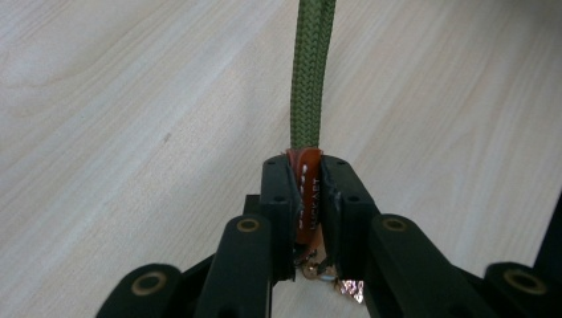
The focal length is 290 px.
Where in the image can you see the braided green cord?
(312, 73)

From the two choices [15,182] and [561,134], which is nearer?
[15,182]

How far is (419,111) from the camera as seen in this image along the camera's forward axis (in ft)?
0.513

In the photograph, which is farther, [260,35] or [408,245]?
[260,35]

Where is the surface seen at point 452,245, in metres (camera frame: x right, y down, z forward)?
(0.086, 0.044, 0.144)

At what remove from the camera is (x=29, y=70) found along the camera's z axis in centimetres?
12.8

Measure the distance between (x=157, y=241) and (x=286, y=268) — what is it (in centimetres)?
7.0

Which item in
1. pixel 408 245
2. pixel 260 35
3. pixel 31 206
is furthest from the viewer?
pixel 260 35

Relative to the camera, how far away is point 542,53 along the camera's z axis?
0.179m

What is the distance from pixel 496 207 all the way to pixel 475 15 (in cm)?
11.8

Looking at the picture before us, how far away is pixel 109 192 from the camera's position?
12.3 centimetres

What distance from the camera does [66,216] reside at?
0.390 feet

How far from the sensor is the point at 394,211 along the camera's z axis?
0.142 meters

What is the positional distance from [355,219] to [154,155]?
0.095 m

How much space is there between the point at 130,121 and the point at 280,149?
0.230 feet

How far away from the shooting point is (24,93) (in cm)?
12.6

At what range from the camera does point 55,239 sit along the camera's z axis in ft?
0.383

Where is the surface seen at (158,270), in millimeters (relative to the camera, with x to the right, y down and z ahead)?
(-26, 23, 60)
